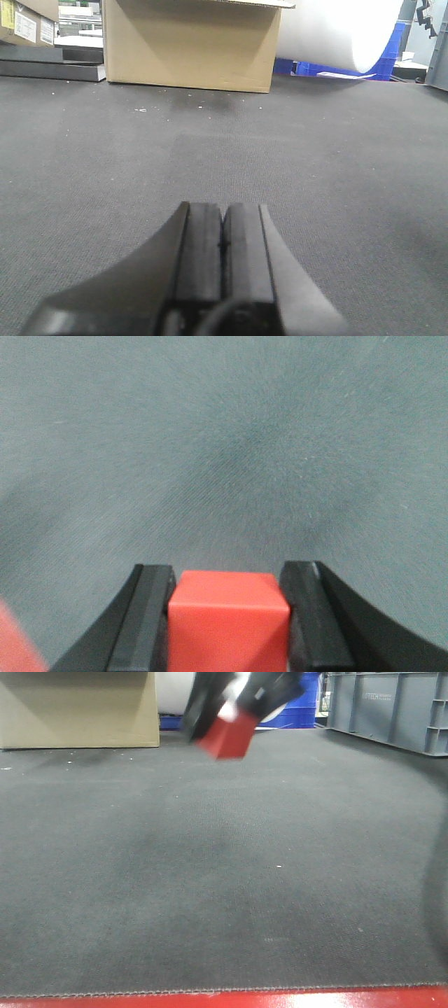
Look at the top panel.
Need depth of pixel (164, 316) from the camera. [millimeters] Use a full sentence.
Measured from the camera, pixel (164, 316) is 61 millimeters away.

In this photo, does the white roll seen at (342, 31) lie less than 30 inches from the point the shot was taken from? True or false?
False

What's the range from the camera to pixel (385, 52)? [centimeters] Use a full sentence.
Pixel (385, 52) lies at roughly 149.3 centimeters from the camera.

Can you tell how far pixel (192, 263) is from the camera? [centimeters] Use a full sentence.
In camera coordinates, pixel (192, 263) has a depth of 8.4 centimeters.

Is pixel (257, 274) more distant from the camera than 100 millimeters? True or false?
False

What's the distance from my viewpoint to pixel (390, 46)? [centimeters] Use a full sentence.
Seen from the camera, pixel (390, 46) lies at a depth of 149.6 centimeters.

